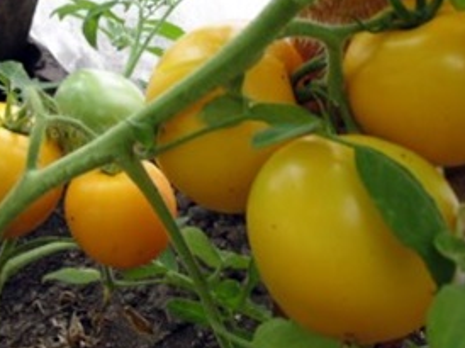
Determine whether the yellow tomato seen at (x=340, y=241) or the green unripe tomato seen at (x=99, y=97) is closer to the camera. That's the yellow tomato.
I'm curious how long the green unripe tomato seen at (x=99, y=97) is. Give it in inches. I'd say 2 inches.
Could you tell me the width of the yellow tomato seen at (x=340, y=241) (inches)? Somewhere near 3 inches.
